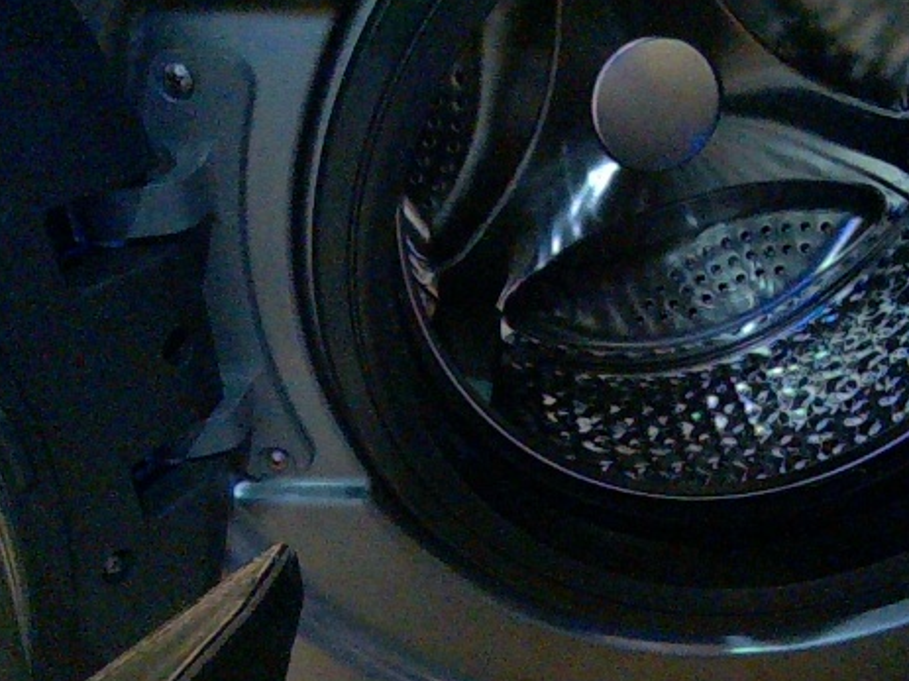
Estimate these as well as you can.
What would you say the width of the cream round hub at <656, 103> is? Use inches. Side to side, the width of the cream round hub at <656, 103> is about 4.3 inches.
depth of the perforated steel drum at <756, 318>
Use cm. The z-distance from the camera to the perforated steel drum at <756, 318> is 74.6 centimeters.
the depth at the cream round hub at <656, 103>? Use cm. The cream round hub at <656, 103> sits 66.0 centimeters from the camera.
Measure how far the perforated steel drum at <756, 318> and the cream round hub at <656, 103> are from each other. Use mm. The direct distance between the perforated steel drum at <756, 318> and the cream round hub at <656, 103> works out to 219 millimeters.
